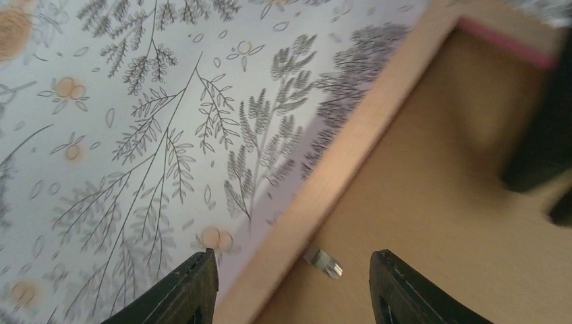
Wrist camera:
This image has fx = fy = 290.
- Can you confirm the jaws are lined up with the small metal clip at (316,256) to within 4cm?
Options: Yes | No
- Yes
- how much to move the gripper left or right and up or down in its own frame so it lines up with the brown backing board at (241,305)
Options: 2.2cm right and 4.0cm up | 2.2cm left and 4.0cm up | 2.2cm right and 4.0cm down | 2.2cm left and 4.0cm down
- 2.2cm left and 4.0cm down
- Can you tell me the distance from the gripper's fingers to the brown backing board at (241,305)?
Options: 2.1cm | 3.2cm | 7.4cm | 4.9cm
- 4.9cm
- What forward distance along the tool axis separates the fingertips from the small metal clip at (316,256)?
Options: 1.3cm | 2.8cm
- 2.8cm
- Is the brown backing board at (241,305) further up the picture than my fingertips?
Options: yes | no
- no
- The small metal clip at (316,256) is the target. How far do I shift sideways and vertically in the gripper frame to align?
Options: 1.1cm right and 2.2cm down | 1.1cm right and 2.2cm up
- 1.1cm right and 2.2cm down
